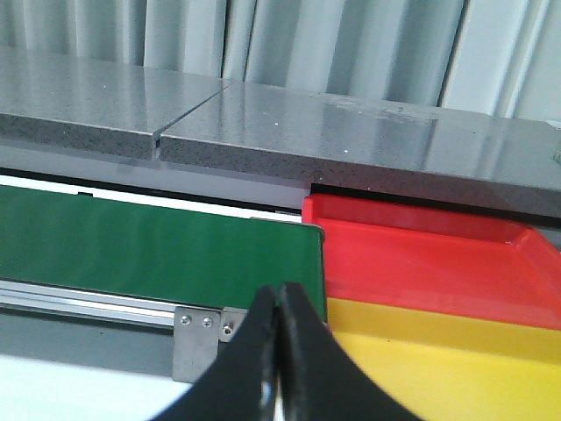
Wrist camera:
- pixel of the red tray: (x=429, y=254)
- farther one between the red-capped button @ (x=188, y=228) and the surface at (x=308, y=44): not in view
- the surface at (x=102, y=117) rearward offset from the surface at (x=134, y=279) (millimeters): 323
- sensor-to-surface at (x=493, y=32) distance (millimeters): 1095
